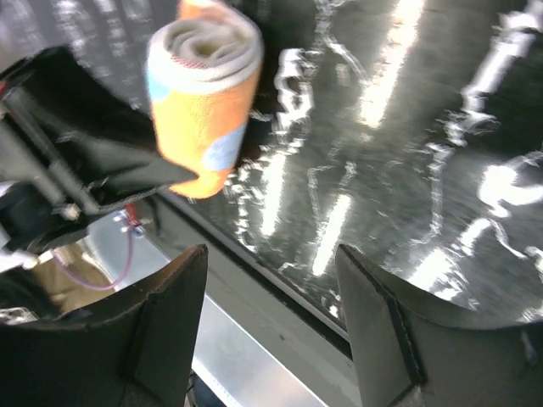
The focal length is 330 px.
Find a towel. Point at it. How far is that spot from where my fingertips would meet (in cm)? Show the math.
Where the fingertips would meet: at (270, 250), depth: about 14.9 cm
Towel: at (204, 57), depth: about 17.7 cm
Ahead = object depth - fingertip depth = 17.7 - 14.9 = 2.8 cm
Right of the fingertips: about -3.6 cm
Down from the fingertips: about -10.0 cm
Total distance = sqrt(ahead^2 + right^2 + down^2) = sqrt(2.8^2 + (-3.6)^2 + (-10.0)^2) = 11.0 cm
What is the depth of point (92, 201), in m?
0.241
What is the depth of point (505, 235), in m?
0.163
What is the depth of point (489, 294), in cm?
18.5
